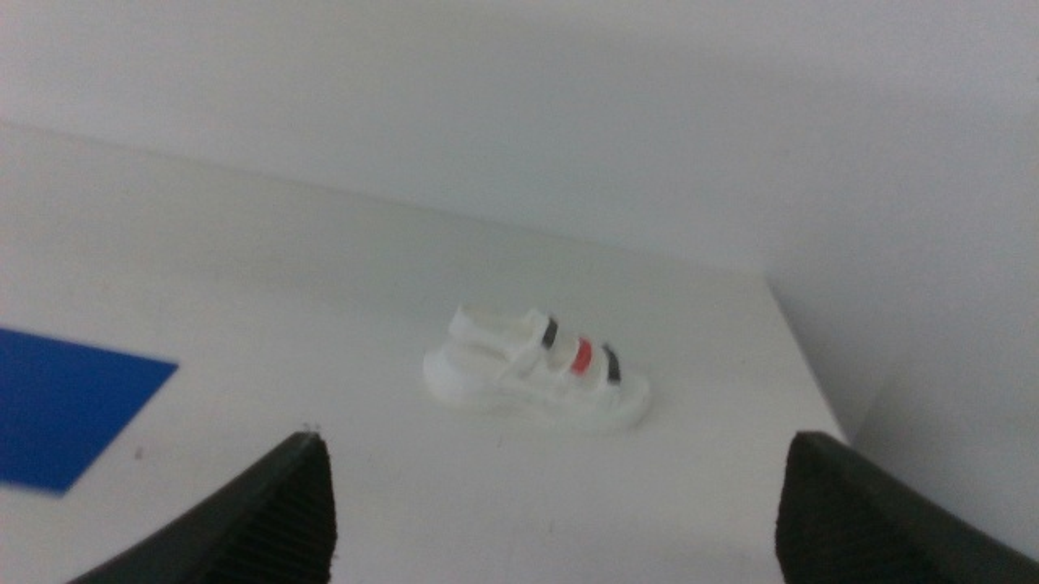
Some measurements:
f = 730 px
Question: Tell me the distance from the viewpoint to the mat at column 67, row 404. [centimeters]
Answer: 34.9 centimeters.

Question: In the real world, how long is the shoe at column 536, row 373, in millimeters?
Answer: 128 millimeters.

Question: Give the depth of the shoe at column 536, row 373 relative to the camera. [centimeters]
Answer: 40.9 centimeters.

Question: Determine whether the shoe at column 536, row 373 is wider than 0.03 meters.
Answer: Yes.

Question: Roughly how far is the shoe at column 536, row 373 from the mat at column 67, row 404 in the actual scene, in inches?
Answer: 9.2 inches.

